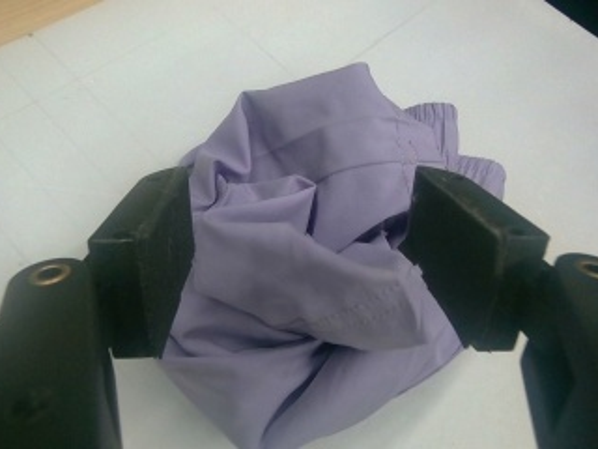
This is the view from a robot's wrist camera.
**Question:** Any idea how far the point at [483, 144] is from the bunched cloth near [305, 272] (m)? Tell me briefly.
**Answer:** Roughly 0.237 m.

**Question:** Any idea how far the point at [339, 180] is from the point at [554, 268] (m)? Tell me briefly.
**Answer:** Roughly 0.095 m.

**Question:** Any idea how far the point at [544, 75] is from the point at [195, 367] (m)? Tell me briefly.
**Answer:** Roughly 0.373 m.

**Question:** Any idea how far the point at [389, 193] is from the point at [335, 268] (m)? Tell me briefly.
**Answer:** Roughly 0.048 m.

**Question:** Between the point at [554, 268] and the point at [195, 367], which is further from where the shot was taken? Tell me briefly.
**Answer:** The point at [195, 367], it's more distant.

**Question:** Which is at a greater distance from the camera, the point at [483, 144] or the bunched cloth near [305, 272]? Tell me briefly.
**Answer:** The point at [483, 144], by depth.

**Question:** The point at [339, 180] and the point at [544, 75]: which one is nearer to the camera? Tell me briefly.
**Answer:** The point at [339, 180], it seems.

